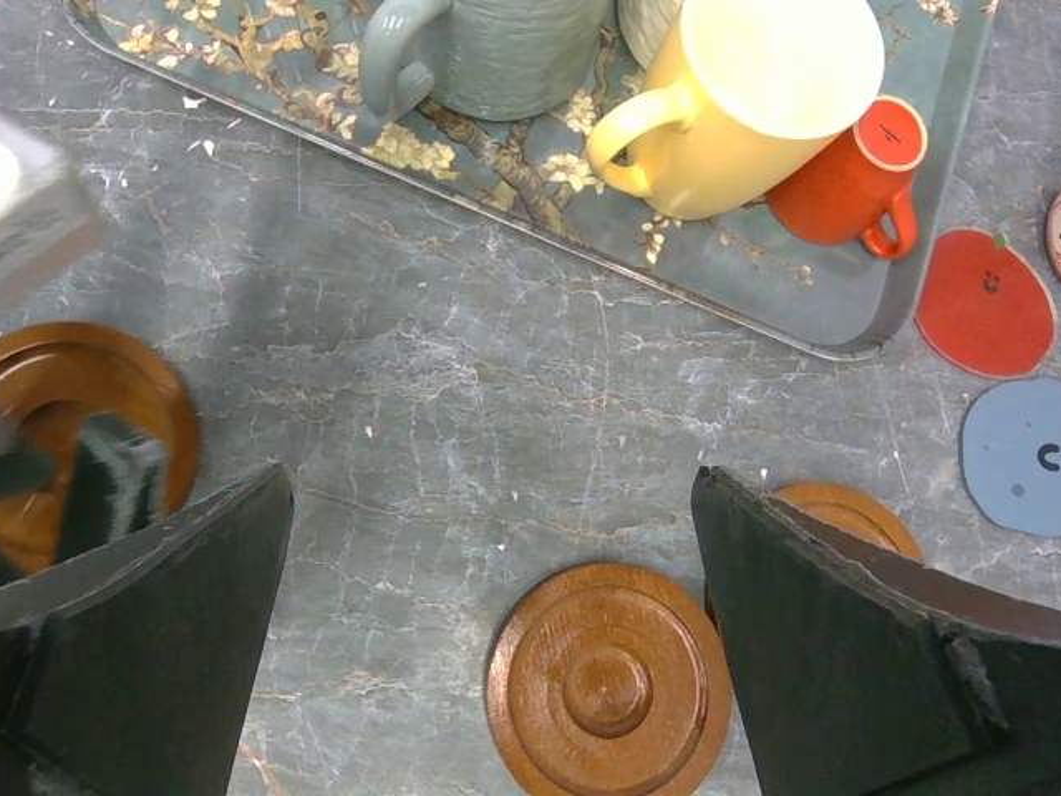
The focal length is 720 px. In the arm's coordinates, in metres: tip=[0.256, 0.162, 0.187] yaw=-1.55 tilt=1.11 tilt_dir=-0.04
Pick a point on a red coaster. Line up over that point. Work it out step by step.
Red coaster: pixel (985, 315)
Where the gripper would land: (443, 521)
Offset right in the picture ≈ 0.287 m
Offset up in the picture ≈ 0.109 m
Picture right, in the arm's axes = (cos(yaw), sin(yaw)) = (cos(-1.55), sin(-1.55)) = (0.021, -1.000)
Picture up, in the arm's axes = (-sin(yaw), cos(yaw)) = (1.000, 0.021)
Move = offset right · picture right + offset up · picture up = 0.287 · (0.021, -1.000) + 0.109 · (1.000, 0.021) = (0.115, -0.285) m
New position = tip + move = (0.256, 0.162) + (0.115, -0.285) = (0.371, -0.123) m
Length of the move = √(0.115² + (-0.285)²) = 0.307 m
Lined up before moving (within 0.02 m)? 0.307 ≥ 0.02, so no
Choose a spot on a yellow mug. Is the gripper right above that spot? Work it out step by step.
Yellow mug: pixel (761, 82)
Where the gripper would land: (443, 521)
Offset right in the picture ≈ 0.109 m
Offset up in the picture ≈ 0.156 m
Picture right, in the arm's axes = (cos(yaw), sin(yaw)) = (cos(-1.55), sin(-1.55)) = (0.021, -1.000)
Picture up, in the arm's axes = (-sin(yaw), cos(yaw)) = (1.000, 0.021)
Move = offset right · picture right + offset up · picture up = 0.109 · (0.021, -1.000) + 0.156 · (1.000, 0.021) = (0.158, -0.106) m
New position = tip + move = (0.256, 0.162) + (0.158, -0.106) = (0.414, 0.056) m
Length of the move = √(0.158² + (-0.106)²) = 0.190 m
Lined up (within 0.02 m)? 0.190 ≥ 0.02, so no
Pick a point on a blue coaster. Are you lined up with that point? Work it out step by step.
Blue coaster: pixel (1035, 435)
Where the gripper would land: (443, 521)
Offset right in the picture ≈ 0.307 m
Offset up in the picture ≈ 0.046 m
Picture right, in the arm's axes = (cos(yaw), sin(yaw)) = (cos(-1.55), sin(-1.55)) = (0.021, -1.000)
Picture up, in the arm's axes = (-sin(yaw), cos(yaw)) = (1.000, 0.021)
Move = offset right · picture right + offset up · picture up = 0.307 · (0.021, -1.000) + 0.046 · (1.000, 0.021) = (0.052, -0.306) m
New position = tip + move = (0.256, 0.162) + (0.052, -0.306) = (0.308, -0.144) m
Length of the move = √(0.052² + (-0.306)²) = 0.310 m
Lined up (within 0.02 m)? 0.310 ≥ 0.02, so no
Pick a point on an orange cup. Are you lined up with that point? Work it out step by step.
Orange cup: pixel (849, 189)
Where the gripper would land: (443, 521)
Offset right in the picture ≈ 0.184 m
Offset up in the picture ≈ 0.151 m
Picture right, in the arm's axes = (cos(yaw), sin(yaw)) = (cos(-1.55), sin(-1.55)) = (0.021, -1.000)
Picture up, in the arm's axes = (-sin(yaw), cos(yaw)) = (1.000, 0.021)
Move = offset right · picture right + offset up · picture up = 0.184 · (0.021, -1.000) + 0.151 · (1.000, 0.021) = (0.155, -0.181) m
New position = tip + move = (0.256, 0.162) + (0.155, -0.181) = (0.411, -0.019) m
Length of the move = √(0.155² + (-0.181)²) = 0.238 m
Lined up (within 0.02 m)? 0.238 ≥ 0.02, so no
